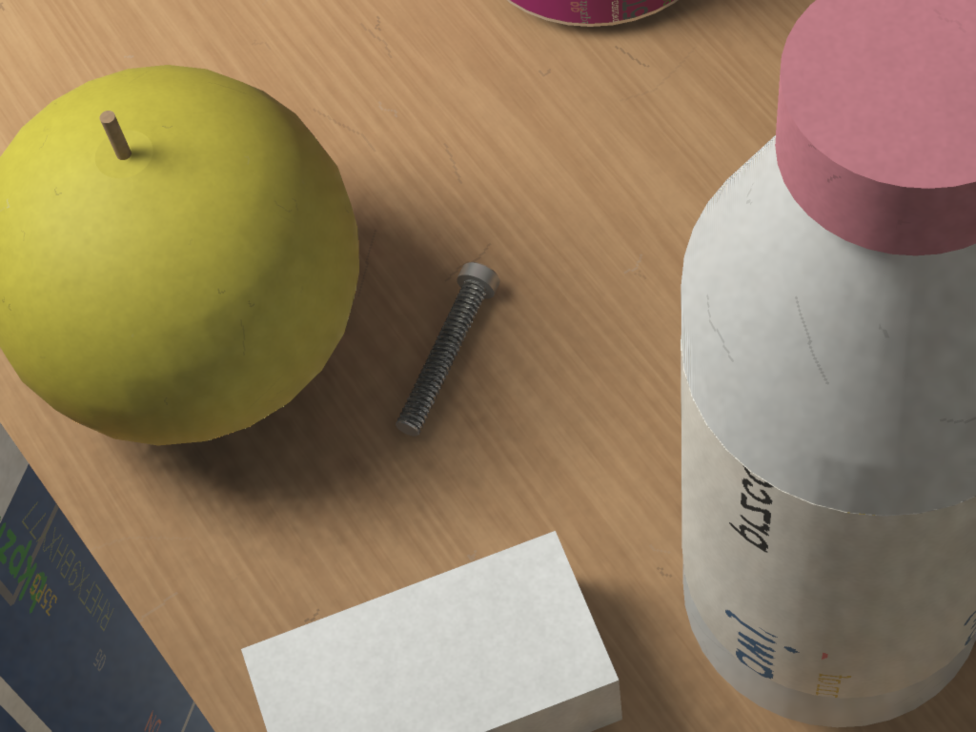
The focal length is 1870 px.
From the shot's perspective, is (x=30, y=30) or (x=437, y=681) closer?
(x=437, y=681)

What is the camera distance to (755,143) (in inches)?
14.65

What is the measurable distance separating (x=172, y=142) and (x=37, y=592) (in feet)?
0.40

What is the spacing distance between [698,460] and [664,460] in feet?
0.26

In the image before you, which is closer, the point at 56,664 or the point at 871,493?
the point at 56,664

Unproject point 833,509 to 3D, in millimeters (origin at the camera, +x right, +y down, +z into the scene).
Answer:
(44, 18, 240)

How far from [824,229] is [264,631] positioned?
0.15 meters

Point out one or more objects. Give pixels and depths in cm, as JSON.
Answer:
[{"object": "block", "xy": [448, 656], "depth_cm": 30.4}]

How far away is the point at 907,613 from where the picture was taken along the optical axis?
26.9 cm

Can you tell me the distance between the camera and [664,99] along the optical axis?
1.244 ft

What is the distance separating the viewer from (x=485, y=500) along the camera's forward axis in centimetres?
33.9

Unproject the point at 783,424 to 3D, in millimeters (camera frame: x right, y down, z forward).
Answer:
(36, 7, 228)

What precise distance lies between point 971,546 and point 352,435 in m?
0.13

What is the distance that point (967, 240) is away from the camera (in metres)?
0.20

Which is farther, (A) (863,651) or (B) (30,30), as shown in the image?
(B) (30,30)

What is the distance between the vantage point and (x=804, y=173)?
0.668 ft

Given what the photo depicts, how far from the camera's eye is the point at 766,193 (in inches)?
8.69

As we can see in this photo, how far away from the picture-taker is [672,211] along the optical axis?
1.201 feet
